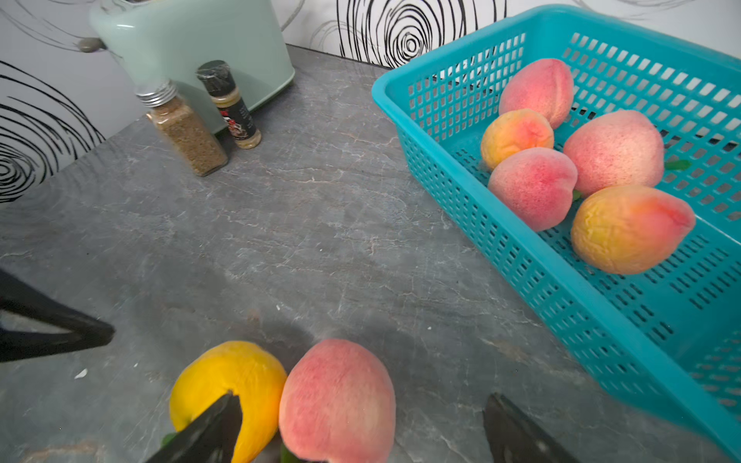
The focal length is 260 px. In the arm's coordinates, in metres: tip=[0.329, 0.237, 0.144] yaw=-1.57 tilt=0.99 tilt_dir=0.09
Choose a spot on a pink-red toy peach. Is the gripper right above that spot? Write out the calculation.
Pink-red toy peach: at (336, 396)
Spot straight below the gripper: (382, 382)
Offset right in the picture ≈ -0.027 m
Offset up in the picture ≈ -0.007 m
Picture right, in the arm's axes = (cos(yaw), sin(yaw)) = (cos(-1.57), sin(-1.57)) = (0.001, -1.000)
Picture up, in the arm's axes = (-sin(yaw), cos(yaw)) = (1.000, 0.001)
Move = offset right · picture right + offset up · picture up = -0.027 · (0.001, -1.000) + (-0.007) · (1.000, 0.001) = (-0.007, 0.027) m
Goal = tip + move = (0.329, 0.237) + (-0.007, 0.027) = (0.322, 0.264) m
Distance to move = √((-0.007)² + 0.027²) = 0.028 m
Lined up (within 0.02 m)? 0.028 ≥ 0.02, so no
